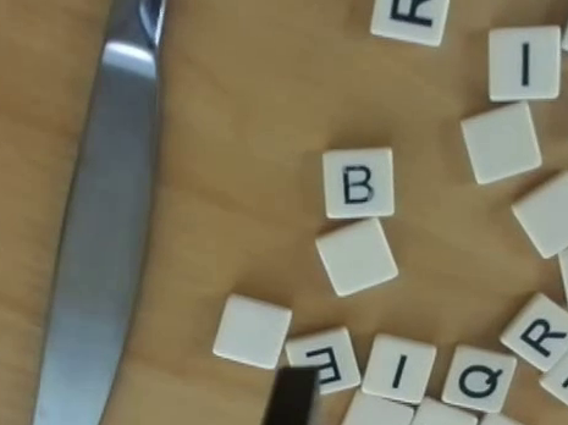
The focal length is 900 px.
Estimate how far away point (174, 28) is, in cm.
23.1
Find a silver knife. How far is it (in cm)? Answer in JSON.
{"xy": [101, 232], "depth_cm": 24.5}
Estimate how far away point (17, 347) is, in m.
0.258
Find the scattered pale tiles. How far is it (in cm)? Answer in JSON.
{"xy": [525, 62], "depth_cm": 23.7}
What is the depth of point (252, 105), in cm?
23.9
